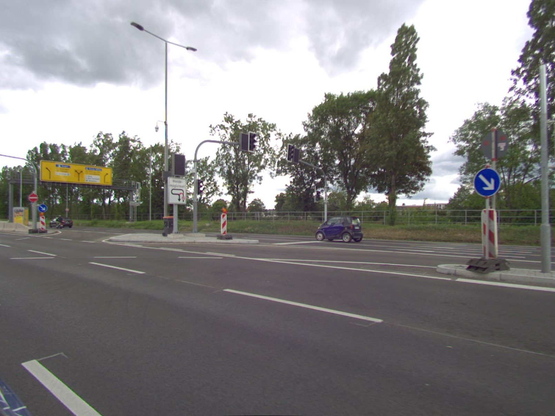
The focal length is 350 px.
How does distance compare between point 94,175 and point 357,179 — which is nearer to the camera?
point 357,179

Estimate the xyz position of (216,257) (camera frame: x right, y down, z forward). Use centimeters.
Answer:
(-200, 159, 1130)

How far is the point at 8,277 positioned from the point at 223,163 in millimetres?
40543

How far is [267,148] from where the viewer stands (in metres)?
44.5

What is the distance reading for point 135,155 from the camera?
60.9 m

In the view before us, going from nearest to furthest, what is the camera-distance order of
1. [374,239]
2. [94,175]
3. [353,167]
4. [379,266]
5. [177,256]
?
[379,266] → [177,256] → [374,239] → [353,167] → [94,175]

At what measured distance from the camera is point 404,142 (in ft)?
83.0

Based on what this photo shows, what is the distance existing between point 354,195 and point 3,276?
1355 inches

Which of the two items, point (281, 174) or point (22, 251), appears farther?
point (281, 174)

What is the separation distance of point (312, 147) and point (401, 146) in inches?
494

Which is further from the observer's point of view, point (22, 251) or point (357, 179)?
point (357, 179)

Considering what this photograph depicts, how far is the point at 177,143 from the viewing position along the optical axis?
188 feet

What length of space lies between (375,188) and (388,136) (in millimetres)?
8195

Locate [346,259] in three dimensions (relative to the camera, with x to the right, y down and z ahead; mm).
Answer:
(2011, 1487, 10270)

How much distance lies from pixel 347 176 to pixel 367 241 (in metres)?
20.0

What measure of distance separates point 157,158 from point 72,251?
46884 millimetres

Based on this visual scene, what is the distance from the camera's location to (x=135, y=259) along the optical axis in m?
10.8

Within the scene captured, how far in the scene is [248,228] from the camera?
35303mm

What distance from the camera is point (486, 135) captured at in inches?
1048

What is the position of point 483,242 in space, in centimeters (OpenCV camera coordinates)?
(1265, 204, 2170)

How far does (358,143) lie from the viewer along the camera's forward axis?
3355 centimetres

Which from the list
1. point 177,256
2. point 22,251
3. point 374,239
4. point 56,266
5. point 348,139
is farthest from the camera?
point 348,139

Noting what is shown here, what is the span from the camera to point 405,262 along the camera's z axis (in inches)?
396
